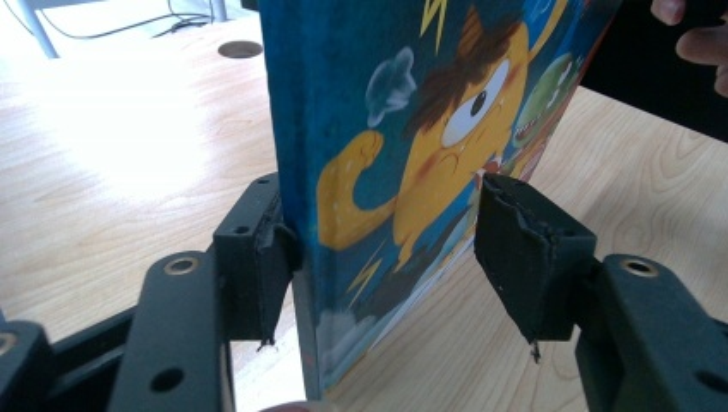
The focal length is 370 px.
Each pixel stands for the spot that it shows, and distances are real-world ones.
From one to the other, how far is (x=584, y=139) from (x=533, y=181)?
0.294 feet

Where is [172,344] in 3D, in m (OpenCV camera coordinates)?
(-0.028, 0.020, 0.054)

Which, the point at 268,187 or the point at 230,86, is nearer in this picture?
the point at 268,187

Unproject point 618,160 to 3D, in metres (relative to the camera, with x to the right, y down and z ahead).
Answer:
(0.216, -0.039, 0.313)

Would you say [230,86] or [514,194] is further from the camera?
[230,86]

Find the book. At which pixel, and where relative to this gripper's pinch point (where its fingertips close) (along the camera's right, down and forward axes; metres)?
[387, 129], offset (-0.005, -0.018, -0.033)

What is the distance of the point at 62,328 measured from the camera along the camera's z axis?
182mm

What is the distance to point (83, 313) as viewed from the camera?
189 millimetres

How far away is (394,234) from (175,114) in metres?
0.284

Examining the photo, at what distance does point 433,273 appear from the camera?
0.649 feet

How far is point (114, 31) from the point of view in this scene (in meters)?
1.870

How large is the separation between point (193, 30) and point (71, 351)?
0.485 m

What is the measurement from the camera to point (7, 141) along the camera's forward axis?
0.279m

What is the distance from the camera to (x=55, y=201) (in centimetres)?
24.1

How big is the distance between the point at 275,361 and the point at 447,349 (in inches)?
3.34

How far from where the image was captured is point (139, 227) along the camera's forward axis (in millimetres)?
230

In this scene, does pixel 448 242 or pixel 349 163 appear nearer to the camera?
pixel 349 163

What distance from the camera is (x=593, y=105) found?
380 mm
